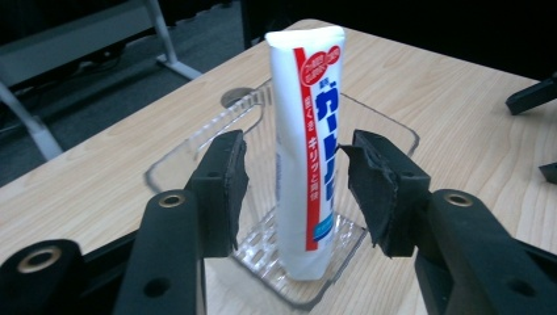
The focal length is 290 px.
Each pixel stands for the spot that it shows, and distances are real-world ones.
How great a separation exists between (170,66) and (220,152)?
1.756 metres

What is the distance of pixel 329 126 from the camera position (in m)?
0.130

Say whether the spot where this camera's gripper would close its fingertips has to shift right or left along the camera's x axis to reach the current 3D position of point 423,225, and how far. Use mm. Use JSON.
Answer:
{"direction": "right", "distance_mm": 29}

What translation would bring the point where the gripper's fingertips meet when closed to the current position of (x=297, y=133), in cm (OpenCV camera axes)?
(-0.1, -1.3, 1.7)

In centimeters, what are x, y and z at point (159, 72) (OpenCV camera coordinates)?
(-70.5, -50.4, 168.2)

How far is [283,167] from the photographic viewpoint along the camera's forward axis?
14.3 cm

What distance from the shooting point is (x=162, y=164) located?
0.439 feet

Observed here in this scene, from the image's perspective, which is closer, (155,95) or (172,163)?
(172,163)

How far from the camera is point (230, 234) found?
8.3 centimetres

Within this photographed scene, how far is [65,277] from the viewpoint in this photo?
0.052 metres

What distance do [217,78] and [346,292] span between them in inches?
12.49

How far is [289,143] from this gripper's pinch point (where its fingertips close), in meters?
0.023

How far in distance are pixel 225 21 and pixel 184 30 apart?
31.1 centimetres

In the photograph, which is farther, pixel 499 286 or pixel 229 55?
pixel 229 55

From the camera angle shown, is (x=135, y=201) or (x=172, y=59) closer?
(x=135, y=201)

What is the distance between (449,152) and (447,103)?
0.286 ft

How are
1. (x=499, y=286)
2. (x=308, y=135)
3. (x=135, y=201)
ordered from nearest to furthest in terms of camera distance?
(x=499, y=286) → (x=308, y=135) → (x=135, y=201)

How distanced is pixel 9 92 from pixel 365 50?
151.4 cm

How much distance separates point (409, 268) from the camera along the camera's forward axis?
208 millimetres

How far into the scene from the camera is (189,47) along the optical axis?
1.896 metres

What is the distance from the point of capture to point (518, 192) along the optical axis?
0.810ft

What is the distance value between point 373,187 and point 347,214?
5.94 inches

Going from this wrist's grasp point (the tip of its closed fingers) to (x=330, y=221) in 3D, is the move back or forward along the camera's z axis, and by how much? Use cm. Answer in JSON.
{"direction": "forward", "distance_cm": 5.4}

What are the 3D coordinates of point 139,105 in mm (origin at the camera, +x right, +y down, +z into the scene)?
(-719, -270, 1471)

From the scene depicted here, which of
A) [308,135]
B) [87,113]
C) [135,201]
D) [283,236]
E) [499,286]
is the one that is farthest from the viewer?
[87,113]

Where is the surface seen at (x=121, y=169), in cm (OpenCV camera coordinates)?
(-16.0, 1.2, 28.9)

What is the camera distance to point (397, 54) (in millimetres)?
419
